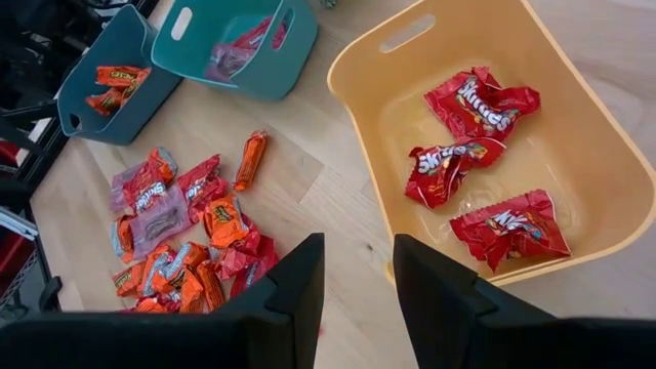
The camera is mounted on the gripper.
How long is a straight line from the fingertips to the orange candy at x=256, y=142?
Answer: The gap from the gripper tips to the orange candy at x=256, y=142 is around 29.0 cm.
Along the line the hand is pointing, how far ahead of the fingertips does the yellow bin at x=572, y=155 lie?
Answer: In the pointing direction, the distance still to close between the jaws and the yellow bin is 12.0 cm.
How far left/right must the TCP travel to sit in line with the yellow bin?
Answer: The horizontal offset in the image from the tool tip to the yellow bin is 15.4 cm right.
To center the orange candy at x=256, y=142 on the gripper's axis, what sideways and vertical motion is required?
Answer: The sideways and vertical offset from the gripper's axis to the orange candy at x=256, y=142 is 9.5 cm left and 2.9 cm down.
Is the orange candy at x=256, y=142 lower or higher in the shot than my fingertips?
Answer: In the shot, the orange candy at x=256, y=142 appears higher than the fingertips.
